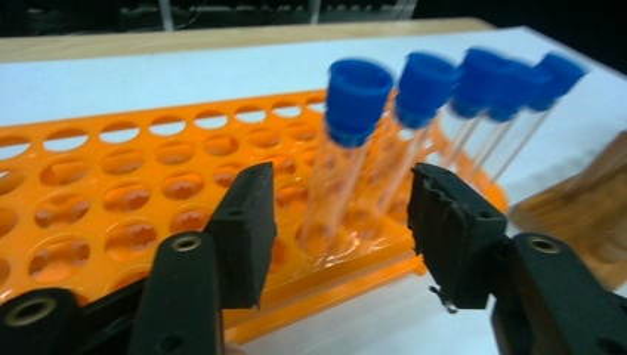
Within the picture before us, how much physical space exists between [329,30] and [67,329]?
49.1cm

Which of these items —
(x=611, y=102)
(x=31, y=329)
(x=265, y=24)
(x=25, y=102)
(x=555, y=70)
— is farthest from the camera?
(x=265, y=24)

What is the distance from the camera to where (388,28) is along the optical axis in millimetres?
518

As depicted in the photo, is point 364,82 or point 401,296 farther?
point 401,296

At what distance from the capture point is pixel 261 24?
1.934m

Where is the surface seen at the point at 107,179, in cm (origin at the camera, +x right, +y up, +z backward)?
(-9.0, -0.1, -13.9)

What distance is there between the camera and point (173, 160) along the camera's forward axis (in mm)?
162

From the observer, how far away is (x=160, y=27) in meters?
1.743

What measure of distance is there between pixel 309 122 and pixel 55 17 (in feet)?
6.495

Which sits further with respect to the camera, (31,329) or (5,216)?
(5,216)

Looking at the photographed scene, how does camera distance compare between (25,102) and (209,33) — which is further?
(209,33)

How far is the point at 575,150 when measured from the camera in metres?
0.307

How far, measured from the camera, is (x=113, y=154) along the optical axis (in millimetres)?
152

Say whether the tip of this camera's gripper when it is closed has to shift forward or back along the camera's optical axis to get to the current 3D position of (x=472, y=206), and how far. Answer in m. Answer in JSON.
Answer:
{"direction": "back", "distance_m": 0.041}

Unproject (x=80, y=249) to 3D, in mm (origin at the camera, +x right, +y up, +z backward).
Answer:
(-90, -27, -123)

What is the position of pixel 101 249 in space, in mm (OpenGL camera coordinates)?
(-79, -26, -118)

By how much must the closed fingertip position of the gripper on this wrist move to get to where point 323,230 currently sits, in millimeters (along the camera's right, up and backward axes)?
(-6, -13, -12)

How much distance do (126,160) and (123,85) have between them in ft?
0.502

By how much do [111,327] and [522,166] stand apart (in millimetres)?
309

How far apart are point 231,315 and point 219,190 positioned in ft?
0.209

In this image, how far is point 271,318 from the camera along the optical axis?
0.451ft

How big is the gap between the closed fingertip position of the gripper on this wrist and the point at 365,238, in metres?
0.032

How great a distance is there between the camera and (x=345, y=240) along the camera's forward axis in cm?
13.6

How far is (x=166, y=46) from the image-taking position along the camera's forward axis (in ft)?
1.196

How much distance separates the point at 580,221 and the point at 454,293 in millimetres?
204

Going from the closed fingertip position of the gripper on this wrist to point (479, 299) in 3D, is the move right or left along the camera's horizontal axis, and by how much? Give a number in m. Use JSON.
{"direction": "right", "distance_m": 0.029}

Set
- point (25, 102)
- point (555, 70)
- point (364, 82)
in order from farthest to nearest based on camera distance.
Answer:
1. point (25, 102)
2. point (555, 70)
3. point (364, 82)
